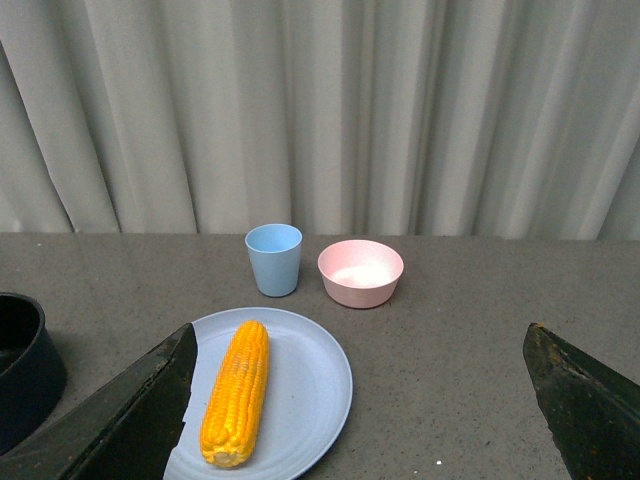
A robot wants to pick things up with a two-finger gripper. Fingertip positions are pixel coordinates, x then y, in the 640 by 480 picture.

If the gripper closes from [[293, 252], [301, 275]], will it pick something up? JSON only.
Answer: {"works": true}

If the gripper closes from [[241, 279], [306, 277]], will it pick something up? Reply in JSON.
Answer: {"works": false, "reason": "slips"}

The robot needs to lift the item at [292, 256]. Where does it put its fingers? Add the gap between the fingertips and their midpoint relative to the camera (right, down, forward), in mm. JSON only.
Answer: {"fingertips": [[244, 269], [307, 263]], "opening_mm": 84, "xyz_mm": [-59, 28, 536]}

